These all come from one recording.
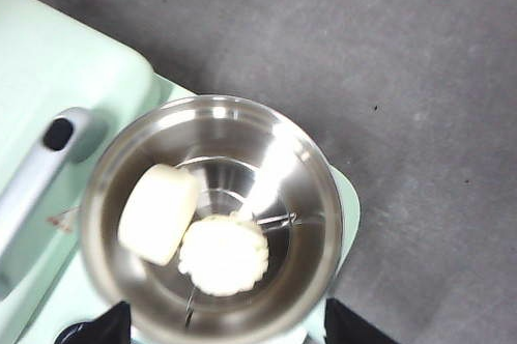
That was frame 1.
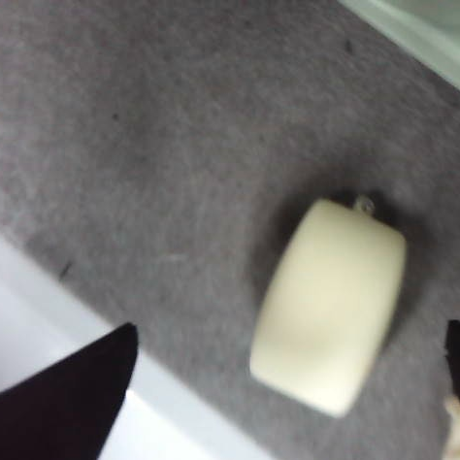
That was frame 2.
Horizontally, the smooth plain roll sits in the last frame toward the right.
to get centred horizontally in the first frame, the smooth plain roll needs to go right.
